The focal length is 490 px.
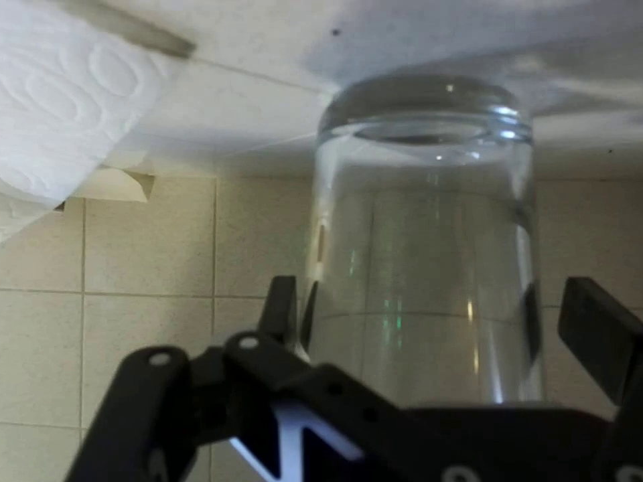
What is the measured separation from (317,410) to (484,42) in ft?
0.293

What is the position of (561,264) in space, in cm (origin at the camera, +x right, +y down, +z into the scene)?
(17.5, 1.7, 35.3)

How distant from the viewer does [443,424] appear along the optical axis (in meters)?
0.090

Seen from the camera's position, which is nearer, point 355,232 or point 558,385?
point 355,232

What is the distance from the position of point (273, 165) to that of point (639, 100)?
205 millimetres

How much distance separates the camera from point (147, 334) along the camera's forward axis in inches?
15.40

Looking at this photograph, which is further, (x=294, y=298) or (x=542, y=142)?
(x=542, y=142)

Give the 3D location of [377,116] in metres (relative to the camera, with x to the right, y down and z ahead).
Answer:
(0.016, -0.036, 0.143)

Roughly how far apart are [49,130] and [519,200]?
14.6 centimetres

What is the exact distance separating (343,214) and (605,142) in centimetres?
14.3

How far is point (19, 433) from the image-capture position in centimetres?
40.6

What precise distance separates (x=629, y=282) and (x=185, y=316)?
0.332 meters

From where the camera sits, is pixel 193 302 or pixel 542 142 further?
pixel 193 302

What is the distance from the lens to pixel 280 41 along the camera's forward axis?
11.5 centimetres

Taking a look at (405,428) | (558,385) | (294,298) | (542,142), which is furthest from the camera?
(558,385)

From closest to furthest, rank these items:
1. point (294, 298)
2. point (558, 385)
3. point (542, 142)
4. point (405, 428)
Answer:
point (405, 428), point (294, 298), point (542, 142), point (558, 385)

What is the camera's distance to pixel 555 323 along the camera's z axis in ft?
1.165

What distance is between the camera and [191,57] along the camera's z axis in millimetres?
127

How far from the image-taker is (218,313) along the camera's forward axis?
384 millimetres

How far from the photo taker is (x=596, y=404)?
354 millimetres

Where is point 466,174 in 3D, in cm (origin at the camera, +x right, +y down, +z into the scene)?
(4.3, -2.0, 14.4)

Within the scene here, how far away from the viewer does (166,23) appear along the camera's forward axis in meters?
0.107

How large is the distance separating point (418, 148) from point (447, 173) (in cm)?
1.1
